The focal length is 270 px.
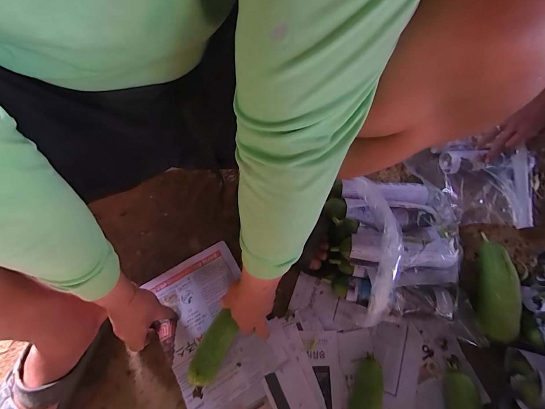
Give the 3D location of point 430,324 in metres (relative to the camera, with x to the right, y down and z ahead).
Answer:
(0.314, 0.239, 0.527)

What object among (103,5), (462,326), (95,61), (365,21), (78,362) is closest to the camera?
(365,21)

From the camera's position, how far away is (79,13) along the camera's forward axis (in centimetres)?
17.0

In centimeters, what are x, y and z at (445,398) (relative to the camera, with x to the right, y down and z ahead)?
(31.9, 35.8, 48.8)

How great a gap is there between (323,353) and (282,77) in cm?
51.6

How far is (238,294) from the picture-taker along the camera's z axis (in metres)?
0.388

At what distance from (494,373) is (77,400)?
0.770 m

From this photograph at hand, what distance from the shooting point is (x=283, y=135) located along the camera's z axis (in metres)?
0.180

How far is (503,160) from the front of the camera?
0.644m

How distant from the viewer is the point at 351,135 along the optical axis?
0.608 feet

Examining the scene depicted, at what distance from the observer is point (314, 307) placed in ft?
1.795

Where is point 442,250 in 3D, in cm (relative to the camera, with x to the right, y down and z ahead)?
(31.3, 8.4, 48.7)

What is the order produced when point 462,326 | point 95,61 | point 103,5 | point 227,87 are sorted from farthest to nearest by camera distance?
point 462,326
point 227,87
point 95,61
point 103,5

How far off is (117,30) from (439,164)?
2.334ft

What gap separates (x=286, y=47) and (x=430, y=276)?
20.68 inches

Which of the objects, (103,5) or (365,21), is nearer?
(365,21)

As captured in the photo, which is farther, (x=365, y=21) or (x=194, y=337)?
(x=194, y=337)

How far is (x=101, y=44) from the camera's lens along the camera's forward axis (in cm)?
20.0

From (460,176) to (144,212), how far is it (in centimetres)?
75.1

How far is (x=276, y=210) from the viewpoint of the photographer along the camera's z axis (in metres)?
0.232

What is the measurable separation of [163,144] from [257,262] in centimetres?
20.2

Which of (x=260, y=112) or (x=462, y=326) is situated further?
(x=462, y=326)

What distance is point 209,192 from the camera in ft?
2.093
